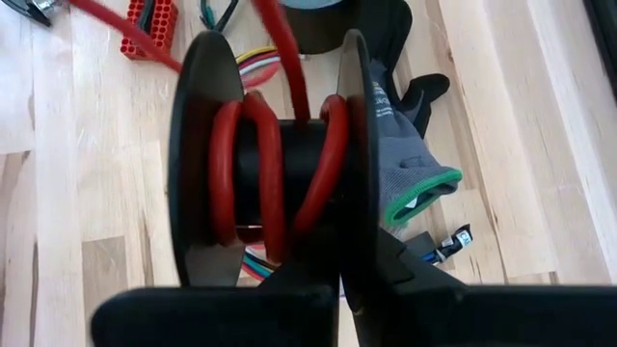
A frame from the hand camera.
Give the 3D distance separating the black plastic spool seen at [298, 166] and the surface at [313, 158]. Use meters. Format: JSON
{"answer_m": 0.005}
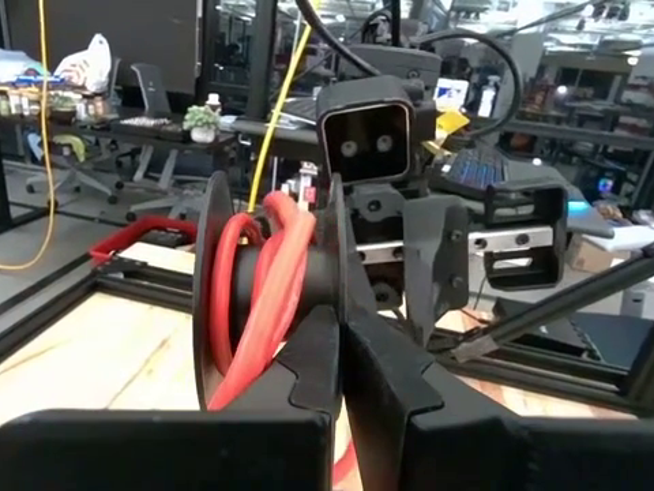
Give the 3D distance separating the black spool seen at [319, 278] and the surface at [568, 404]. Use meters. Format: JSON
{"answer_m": 0.564}
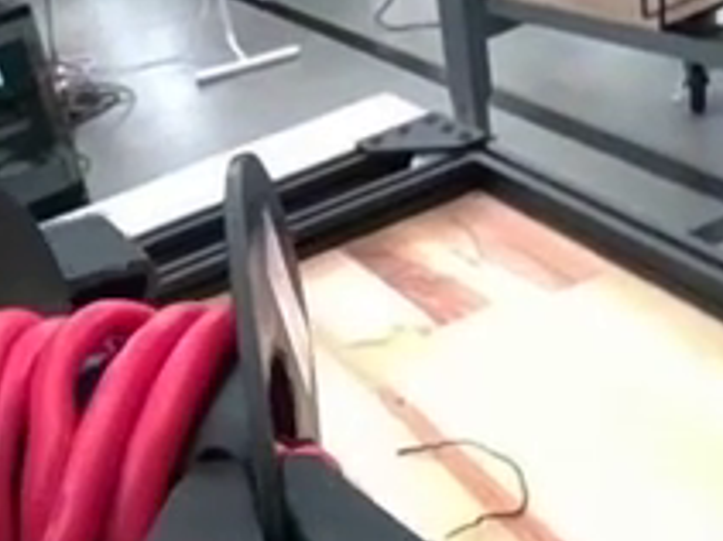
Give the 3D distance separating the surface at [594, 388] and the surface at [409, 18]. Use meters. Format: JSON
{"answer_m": 3.104}
